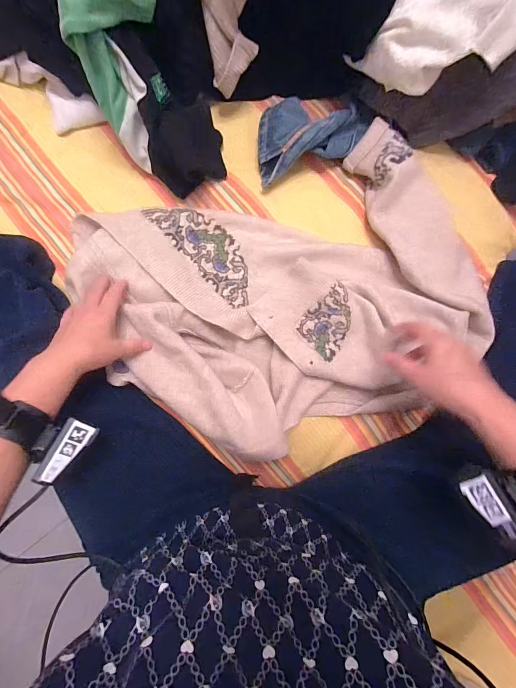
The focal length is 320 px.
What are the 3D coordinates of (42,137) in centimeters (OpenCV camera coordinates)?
(-35.9, -34.5, 52.5)

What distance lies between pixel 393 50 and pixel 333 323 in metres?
0.36

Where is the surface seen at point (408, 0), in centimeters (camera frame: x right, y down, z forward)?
(18.8, -43.0, 39.5)

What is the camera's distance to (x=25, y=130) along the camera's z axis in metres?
0.52

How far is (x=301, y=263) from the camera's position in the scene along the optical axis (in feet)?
1.50

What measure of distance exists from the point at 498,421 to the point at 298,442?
280mm

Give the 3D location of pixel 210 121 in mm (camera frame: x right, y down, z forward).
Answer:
(-73, -343, 485)

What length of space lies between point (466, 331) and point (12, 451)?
59.1cm

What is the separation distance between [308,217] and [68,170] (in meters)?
0.41

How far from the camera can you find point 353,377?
18.16 inches

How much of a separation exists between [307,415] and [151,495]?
252 millimetres

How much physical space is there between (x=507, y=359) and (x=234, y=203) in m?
0.48

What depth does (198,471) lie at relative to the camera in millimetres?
487

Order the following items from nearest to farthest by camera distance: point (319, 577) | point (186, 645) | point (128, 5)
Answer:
point (186, 645)
point (319, 577)
point (128, 5)

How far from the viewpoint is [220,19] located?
17.12 inches

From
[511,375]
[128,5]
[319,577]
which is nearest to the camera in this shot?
[319,577]

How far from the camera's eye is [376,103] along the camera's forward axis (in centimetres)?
49.1

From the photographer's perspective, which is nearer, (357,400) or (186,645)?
(186,645)

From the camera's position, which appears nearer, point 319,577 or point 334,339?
point 319,577

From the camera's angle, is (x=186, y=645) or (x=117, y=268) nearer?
(x=186, y=645)

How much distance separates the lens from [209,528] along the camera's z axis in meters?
0.36

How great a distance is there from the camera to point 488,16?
1.249 ft

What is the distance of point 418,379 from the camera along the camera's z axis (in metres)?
0.34
